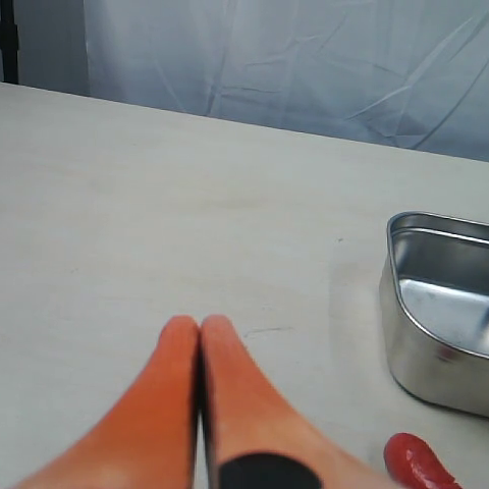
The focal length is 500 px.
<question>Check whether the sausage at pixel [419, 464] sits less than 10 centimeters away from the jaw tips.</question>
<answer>No</answer>
